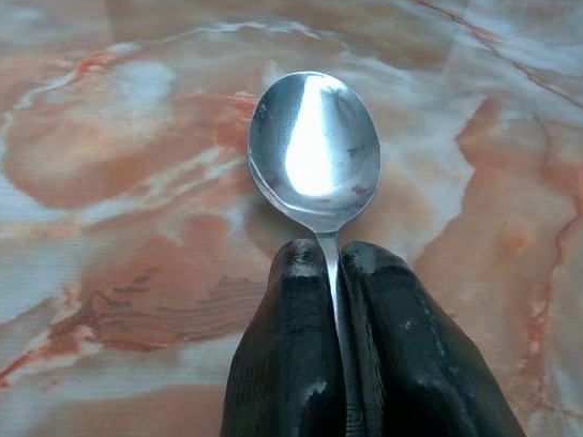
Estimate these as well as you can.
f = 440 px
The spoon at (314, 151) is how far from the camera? approx. 5.4in
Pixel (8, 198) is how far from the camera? approx. 5.2in
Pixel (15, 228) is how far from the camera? approx. 4.8in
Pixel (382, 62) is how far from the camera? approx. 9.5in
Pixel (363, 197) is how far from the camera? approx. 5.3in
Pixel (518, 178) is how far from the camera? approx. 6.9in
